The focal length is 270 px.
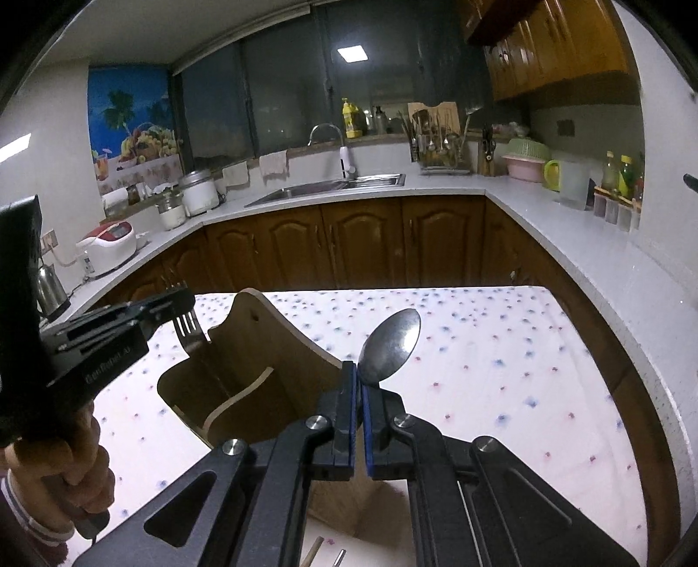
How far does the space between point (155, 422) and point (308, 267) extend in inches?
42.97

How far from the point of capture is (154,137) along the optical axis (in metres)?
1.352

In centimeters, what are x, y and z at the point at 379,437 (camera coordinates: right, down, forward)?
(0.8, 4.3, 7.5)

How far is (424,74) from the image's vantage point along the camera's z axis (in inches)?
47.18

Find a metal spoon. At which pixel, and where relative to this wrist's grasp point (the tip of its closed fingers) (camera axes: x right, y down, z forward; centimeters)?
(395, 343), offset (1.6, -1.8, -1.6)

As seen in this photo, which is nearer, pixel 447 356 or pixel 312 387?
pixel 312 387

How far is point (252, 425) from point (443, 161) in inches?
56.86

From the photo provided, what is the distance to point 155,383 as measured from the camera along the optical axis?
32.8cm

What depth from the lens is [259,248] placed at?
1.300 meters

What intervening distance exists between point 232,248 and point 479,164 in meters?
1.440

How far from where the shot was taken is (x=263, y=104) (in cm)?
148.3

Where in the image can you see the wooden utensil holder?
(262, 375)

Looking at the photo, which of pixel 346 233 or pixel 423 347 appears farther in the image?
pixel 346 233

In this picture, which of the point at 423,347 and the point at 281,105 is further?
the point at 281,105

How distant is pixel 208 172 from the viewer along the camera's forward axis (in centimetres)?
144.8

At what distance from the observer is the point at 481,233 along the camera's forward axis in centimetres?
104.3

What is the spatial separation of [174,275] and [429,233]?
122.1 centimetres

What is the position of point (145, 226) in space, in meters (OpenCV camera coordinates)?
(-1.368, -0.475, 1.313)

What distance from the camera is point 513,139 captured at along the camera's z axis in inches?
42.90
